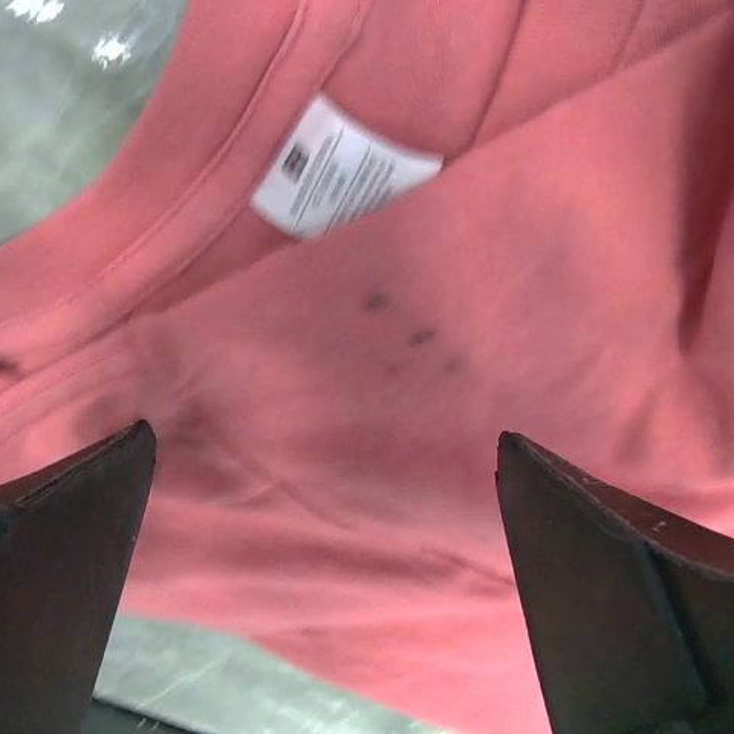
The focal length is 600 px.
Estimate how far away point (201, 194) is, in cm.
12.7
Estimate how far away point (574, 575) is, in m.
0.097
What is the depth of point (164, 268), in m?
0.135
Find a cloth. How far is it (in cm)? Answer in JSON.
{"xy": [609, 282], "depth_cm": 14.6}
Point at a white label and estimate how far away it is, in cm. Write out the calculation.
Location: (337, 172)
Edge pixels: (321, 233), (371, 134)
Apparent size = sqrt((371 - 321)**2 + (233 - 134)**2) = 111 px
Real size ~ 2.4 cm
Depth = focal length * real size / apparent size = 600 * 2.4 / 111 = 13.0 cm
